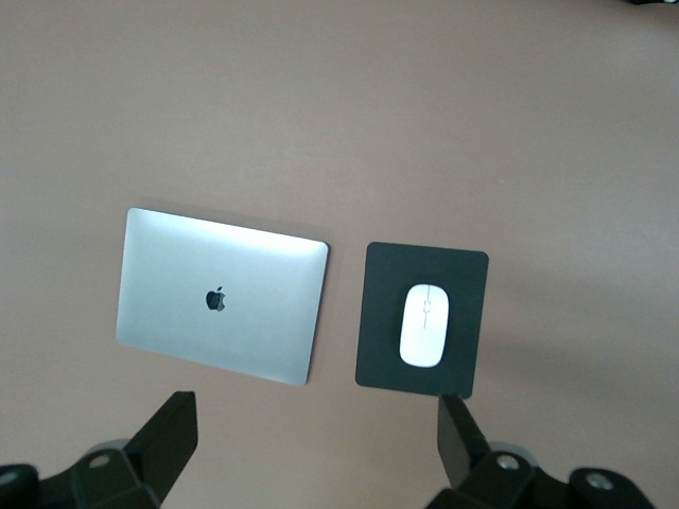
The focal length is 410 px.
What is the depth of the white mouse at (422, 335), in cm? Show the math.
Physical size ≈ 11.2 cm
Endpoints: (419, 365), (429, 285)
Size in the image = √((429 - 419)² + (365 - 285)²) = 81 px
Distance from the camera = focal length · physical size / size in the image = 410 · 11.2 / 81 = 56.7 cm
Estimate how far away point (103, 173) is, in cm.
60.8
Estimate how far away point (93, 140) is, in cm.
60.5
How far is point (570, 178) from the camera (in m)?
0.526
